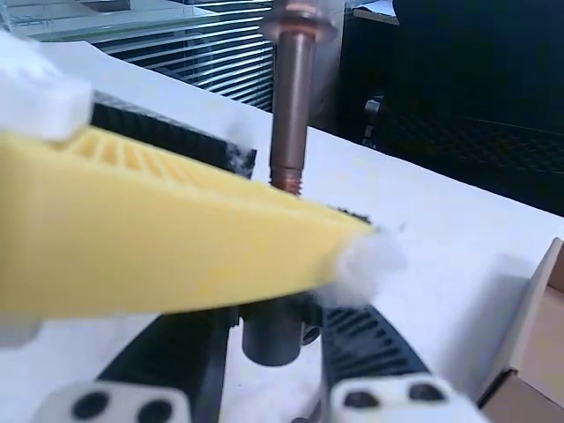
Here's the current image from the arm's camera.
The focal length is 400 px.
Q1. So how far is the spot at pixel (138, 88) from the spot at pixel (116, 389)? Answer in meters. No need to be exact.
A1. They're about 0.54 m apart.

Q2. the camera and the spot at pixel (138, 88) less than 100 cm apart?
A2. yes

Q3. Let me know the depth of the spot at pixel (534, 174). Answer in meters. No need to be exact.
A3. Its depth is about 0.71 m.

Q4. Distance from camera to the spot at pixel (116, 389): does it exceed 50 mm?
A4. yes

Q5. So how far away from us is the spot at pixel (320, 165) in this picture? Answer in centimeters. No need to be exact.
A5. The spot at pixel (320, 165) sits about 43 cm away.

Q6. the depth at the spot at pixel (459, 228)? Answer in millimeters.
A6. Around 368 mm.

